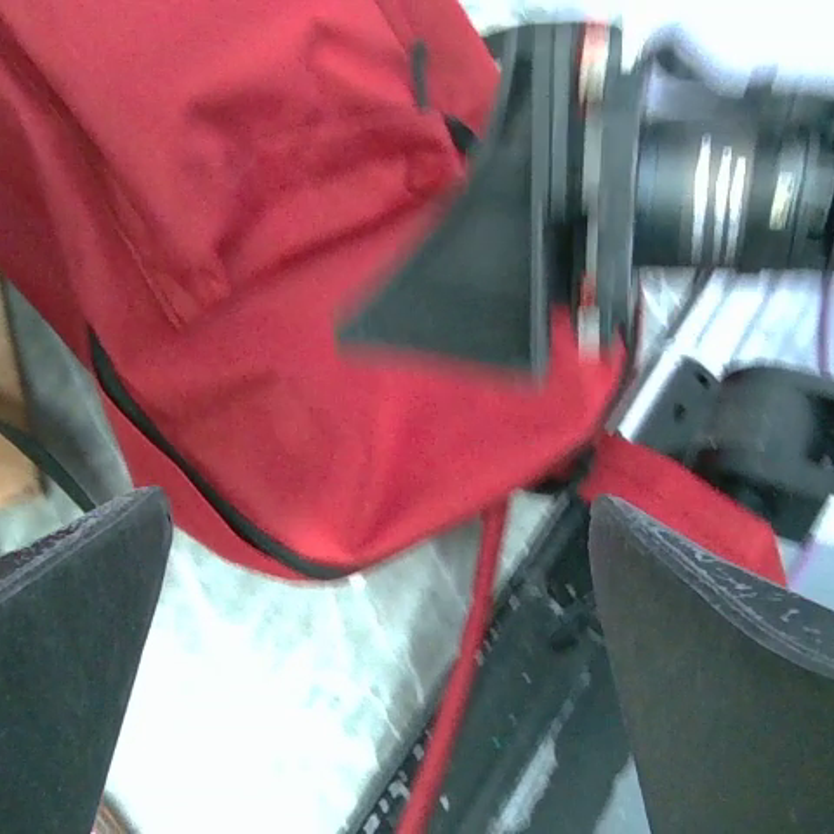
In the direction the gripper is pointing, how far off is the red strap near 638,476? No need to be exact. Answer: The red strap near 638,476: 154 millimeters.
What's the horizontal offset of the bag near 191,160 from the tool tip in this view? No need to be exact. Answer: I'd say 85 millimeters to the left.
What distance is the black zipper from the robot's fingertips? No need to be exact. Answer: approx 202 millimeters
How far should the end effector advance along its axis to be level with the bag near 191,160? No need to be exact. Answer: 197 millimeters along the approach axis.
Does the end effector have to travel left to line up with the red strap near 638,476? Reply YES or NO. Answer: NO
